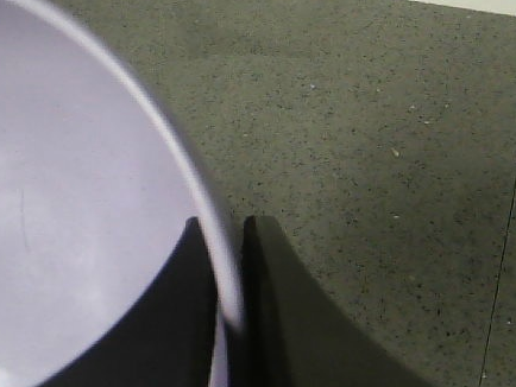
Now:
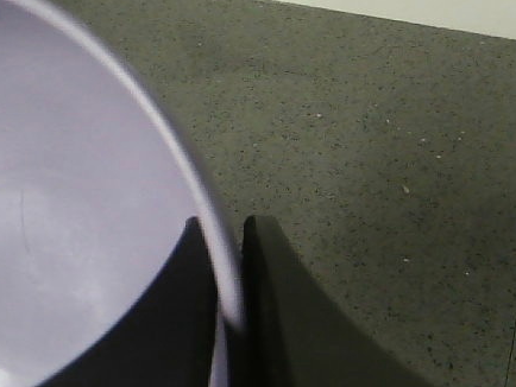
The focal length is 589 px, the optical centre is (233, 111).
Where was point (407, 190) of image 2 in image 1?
[397, 153]
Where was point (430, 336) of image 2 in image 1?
[419, 285]
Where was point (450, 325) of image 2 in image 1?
[437, 275]
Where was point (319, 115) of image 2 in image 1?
[313, 86]
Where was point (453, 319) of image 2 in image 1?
[441, 269]
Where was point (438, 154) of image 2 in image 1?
[426, 120]
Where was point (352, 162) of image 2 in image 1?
[345, 128]
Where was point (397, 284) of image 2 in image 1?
[388, 238]
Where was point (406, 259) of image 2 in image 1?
[396, 216]
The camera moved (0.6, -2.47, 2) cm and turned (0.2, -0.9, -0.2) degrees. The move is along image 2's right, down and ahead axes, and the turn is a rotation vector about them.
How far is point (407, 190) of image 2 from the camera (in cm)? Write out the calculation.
Match in image 1: (397, 153)
Lens distortion: small
Corrected for the turn = (397, 153) rotated by (-0.2, 0.9, 0.2) degrees = (407, 156)
Disparity in y = 156 − 190 = -34 px
Pixels from centre = 156 − 111 = 45 px
Depth = (focal length × move down − pixels from centre × move ahead) ÷ disparity = (589 × (-2.47) − 45 × 2) ÷ (-34) = (-1454.83 − 90) ÷ (-34) = -1544.83 ÷ (-34) = 45.4 cm
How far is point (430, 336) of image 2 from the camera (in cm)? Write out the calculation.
Match in image 1: (419, 285)
Lens distortion: small
Corrected for the turn = (419, 285) rotated by (-0.2, 0.9, 0.2) degrees = (429, 289)
Disparity in y = 289 − 336 = -47 px
Pixels from centre = 289 − 111 = 178 px
Depth = (focal length × move down − pixels from centre × move ahead) ÷ disparity = (589 × (-2.47) − 178 × 2) ÷ (-47) = (-1454.83 − 356) ÷ (-47) = -1810.83 ÷ (-47) = 38.5 cm
